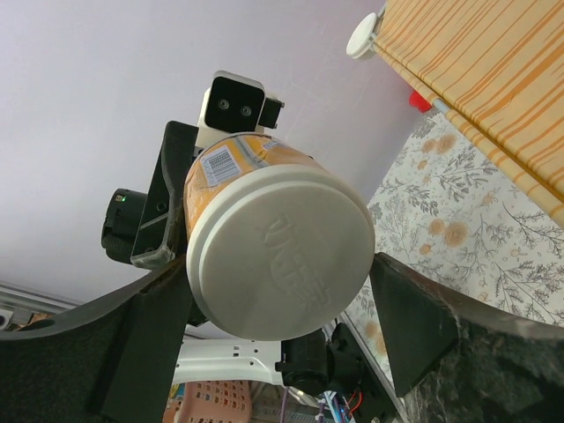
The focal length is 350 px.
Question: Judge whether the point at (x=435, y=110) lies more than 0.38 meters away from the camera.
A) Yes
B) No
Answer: A

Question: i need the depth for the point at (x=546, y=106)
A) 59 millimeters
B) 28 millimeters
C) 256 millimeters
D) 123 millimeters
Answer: D

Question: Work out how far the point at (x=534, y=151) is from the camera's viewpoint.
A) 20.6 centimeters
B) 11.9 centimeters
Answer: B

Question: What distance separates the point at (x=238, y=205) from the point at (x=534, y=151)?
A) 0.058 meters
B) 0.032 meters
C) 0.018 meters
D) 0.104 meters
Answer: D

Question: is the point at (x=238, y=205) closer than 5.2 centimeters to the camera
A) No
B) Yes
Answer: A

